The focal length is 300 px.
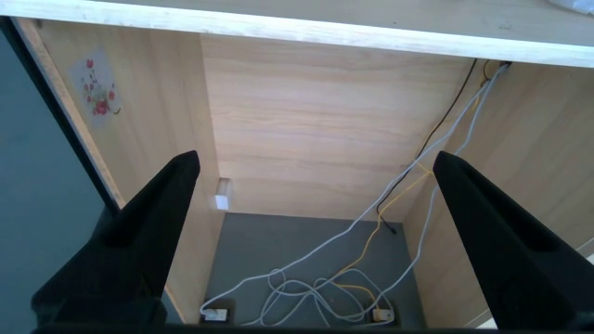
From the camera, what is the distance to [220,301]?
3.593 ft

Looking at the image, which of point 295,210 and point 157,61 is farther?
point 295,210

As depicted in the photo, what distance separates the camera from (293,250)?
1225 millimetres

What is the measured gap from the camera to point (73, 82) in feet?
1.178

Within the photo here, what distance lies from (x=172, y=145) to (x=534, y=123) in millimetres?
803

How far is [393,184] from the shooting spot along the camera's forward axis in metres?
1.173

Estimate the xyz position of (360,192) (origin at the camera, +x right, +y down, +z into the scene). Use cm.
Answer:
(23.6, 7.0, 121.1)

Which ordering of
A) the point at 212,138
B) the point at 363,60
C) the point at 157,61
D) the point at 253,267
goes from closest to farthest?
1. the point at 157,61
2. the point at 363,60
3. the point at 212,138
4. the point at 253,267

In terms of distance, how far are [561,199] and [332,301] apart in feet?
2.485

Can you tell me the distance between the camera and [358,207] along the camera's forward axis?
50.17 inches

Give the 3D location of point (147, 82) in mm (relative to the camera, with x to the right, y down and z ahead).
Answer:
(-261, -158, 529)

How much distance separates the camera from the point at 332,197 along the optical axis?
4.031 feet

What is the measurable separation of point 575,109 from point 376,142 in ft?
1.657

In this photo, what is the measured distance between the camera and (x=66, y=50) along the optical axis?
34.3 centimetres

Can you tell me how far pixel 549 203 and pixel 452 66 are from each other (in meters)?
0.413

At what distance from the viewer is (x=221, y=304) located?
1089 mm

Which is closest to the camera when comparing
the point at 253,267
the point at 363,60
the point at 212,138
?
the point at 363,60

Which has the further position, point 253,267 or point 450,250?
point 253,267

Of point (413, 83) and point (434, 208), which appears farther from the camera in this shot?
point (434, 208)

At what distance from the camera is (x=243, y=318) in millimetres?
1072

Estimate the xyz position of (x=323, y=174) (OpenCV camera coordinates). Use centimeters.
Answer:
(8.7, 0.2, 113.9)

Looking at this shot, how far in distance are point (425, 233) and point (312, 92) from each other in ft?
2.192

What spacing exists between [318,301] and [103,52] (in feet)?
3.267
